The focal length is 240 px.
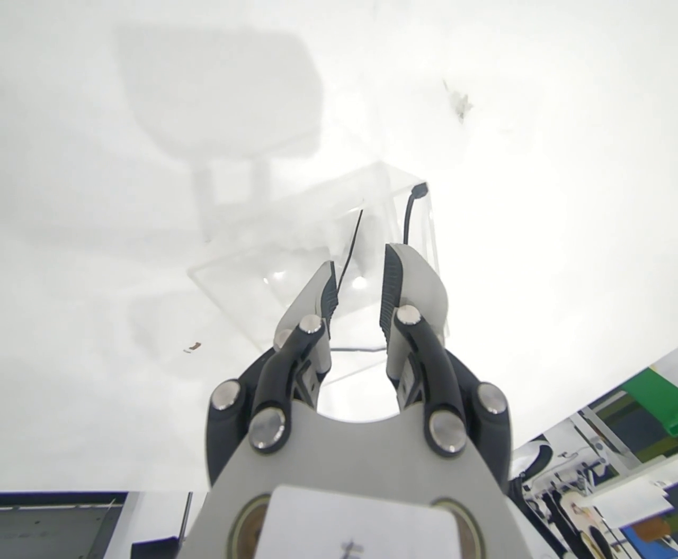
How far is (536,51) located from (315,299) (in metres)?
0.151

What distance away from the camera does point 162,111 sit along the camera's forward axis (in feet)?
0.301

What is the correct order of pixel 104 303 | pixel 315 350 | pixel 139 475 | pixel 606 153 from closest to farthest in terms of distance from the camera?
pixel 315 350 < pixel 104 303 < pixel 606 153 < pixel 139 475

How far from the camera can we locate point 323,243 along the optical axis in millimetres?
135

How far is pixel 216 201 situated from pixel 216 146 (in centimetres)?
2.4

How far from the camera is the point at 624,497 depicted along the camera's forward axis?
1.170 metres

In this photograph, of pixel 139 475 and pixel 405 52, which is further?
pixel 139 475

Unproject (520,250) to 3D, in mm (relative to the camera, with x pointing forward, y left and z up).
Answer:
(171, -117, 8)

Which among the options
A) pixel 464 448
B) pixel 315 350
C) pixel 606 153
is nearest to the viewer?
pixel 464 448

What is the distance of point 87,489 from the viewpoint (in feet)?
0.659

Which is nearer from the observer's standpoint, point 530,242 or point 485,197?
point 485,197

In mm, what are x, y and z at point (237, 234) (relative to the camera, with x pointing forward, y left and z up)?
(122, 63, 14)

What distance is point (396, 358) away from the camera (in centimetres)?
8.4

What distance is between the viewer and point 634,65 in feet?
0.396

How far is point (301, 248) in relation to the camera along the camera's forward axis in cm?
13.4

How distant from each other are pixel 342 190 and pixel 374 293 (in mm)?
74

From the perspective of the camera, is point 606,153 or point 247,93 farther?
point 606,153

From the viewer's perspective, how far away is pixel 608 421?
1715 millimetres

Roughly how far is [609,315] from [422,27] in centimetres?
31.2

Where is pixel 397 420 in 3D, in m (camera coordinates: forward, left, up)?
(0.061, -0.010, -0.041)

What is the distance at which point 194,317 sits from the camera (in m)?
0.141

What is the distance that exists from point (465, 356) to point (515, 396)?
135 mm

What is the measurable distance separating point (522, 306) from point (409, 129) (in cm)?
18.2
